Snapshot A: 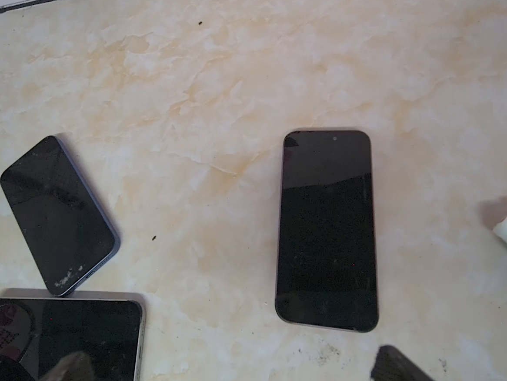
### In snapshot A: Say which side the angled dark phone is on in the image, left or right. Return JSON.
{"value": "left"}

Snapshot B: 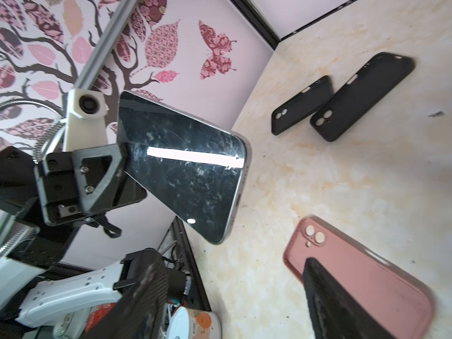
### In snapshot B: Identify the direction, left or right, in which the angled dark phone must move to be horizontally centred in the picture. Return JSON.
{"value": "left"}

